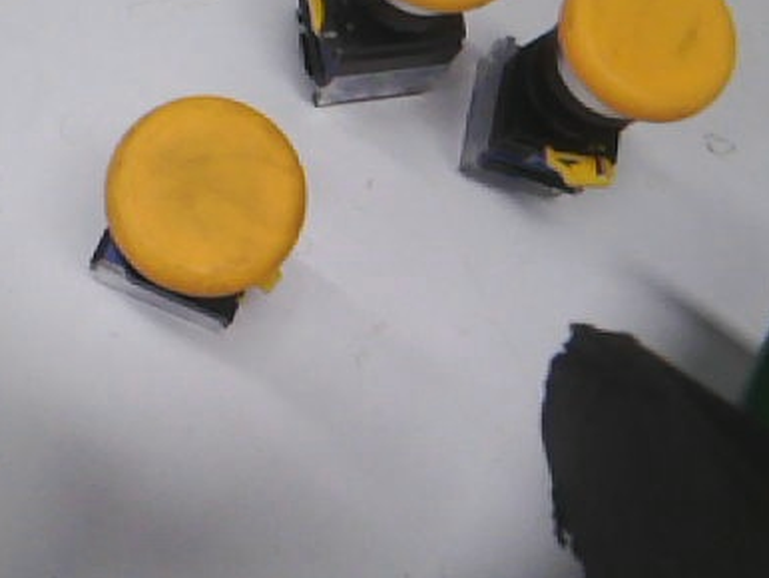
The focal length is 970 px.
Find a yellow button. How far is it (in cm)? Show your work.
Position in the image: (208, 184)
Edges: (106, 196), (305, 196)
Size in the image = 305 - 106 = 199 px
Real size ~ 3.7 cm
Distance from the camera = focal length * real size / size in the image = 970 * 3.7 / 199 = 18.0 cm
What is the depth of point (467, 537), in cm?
24.5
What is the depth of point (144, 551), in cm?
23.3
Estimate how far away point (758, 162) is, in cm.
28.5
